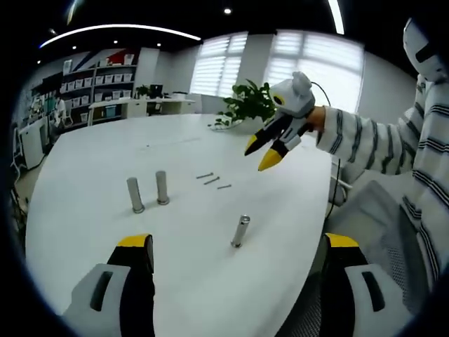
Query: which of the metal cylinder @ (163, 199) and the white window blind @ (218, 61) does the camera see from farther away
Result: The white window blind
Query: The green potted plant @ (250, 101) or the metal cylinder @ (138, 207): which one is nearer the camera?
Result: The metal cylinder
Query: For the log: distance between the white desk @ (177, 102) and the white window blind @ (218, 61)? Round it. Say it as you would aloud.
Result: One hundred fifty-three centimetres
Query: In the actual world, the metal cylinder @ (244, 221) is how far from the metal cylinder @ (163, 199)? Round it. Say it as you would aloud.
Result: Sixteen centimetres
